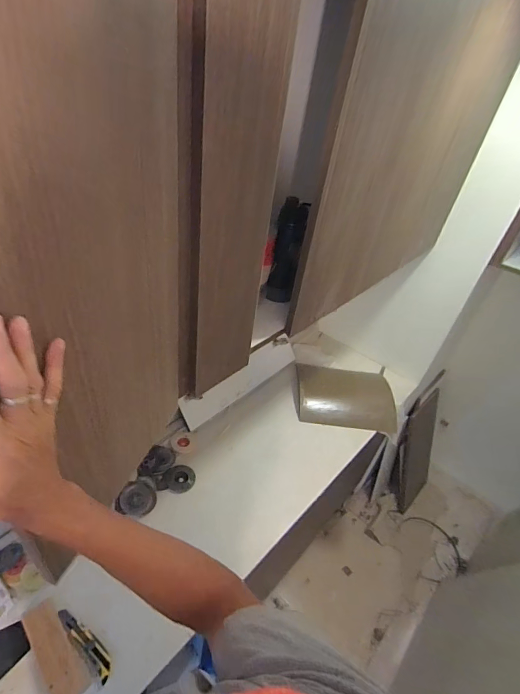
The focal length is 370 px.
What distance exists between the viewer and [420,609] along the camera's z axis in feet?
7.158

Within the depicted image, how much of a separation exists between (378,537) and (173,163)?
8.086 feet

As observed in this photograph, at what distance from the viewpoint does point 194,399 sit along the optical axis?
1.424 m

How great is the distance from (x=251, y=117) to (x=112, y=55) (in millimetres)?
238

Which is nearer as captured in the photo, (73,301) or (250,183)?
(73,301)

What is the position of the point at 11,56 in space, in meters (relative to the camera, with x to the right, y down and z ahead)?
(-0.154, -0.178, 0.224)

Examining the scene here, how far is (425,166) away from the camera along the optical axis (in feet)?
3.583

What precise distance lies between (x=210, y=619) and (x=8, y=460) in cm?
27.8

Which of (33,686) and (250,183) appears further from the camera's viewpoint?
(33,686)

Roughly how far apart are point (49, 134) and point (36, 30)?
0.057 m

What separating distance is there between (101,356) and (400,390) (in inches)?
68.83

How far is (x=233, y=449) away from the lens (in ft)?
4.550

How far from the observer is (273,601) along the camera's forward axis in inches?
71.68

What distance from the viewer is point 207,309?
0.639 meters

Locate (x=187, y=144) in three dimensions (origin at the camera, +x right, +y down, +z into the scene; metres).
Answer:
(-0.096, -0.254, 0.481)

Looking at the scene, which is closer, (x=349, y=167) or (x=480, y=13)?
(x=349, y=167)

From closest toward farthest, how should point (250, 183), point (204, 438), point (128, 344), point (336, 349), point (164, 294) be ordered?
1. point (128, 344)
2. point (164, 294)
3. point (250, 183)
4. point (204, 438)
5. point (336, 349)

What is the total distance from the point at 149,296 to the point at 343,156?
483 millimetres

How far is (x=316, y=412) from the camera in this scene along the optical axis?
62.18 inches

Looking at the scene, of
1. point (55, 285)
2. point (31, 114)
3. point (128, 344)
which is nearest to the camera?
point (31, 114)

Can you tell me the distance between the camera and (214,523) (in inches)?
46.91

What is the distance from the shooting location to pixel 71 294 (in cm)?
33.0

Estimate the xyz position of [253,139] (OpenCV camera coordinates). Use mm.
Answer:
(-14, -281, 529)
